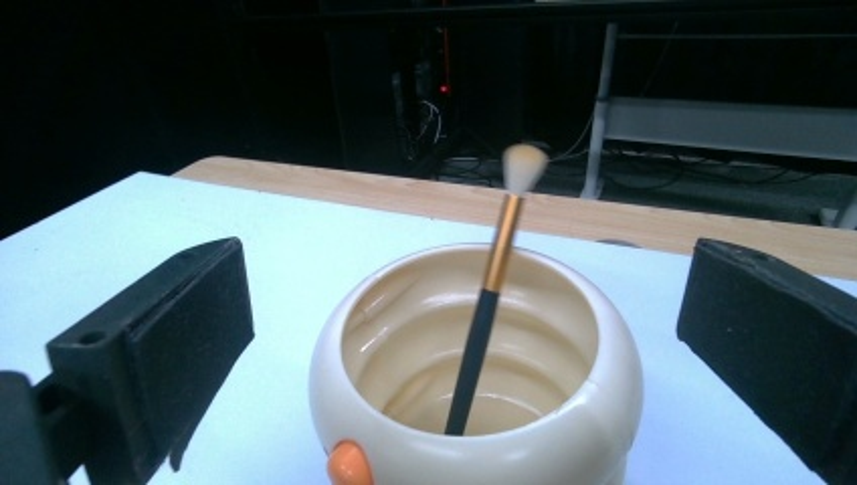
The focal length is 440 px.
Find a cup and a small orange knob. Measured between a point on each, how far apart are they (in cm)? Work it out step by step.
Cup: at (566, 415), depth ≈ 10.7 cm
Small orange knob: at (344, 459), depth ≈ 10.8 cm
Difference in the image plane ≈ 5.6 cm
Depth difference = 10.8 − 10.7 = 0.1 cm
Distance = √(difference in the image plane² + depth difference²) = √(5.6² + 0.1²) = 5.6 cm
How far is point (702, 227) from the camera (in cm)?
35.8
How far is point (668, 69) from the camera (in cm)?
135.5
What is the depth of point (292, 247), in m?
0.364
